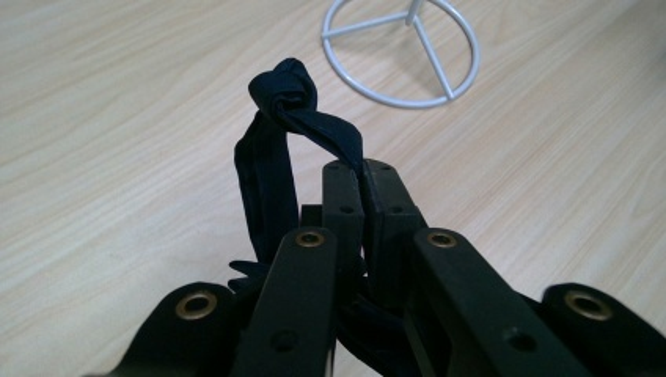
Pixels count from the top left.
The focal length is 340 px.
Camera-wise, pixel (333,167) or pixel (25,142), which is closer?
pixel (333,167)

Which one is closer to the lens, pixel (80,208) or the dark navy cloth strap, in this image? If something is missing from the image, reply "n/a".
the dark navy cloth strap

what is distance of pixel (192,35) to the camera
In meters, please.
0.273 meters

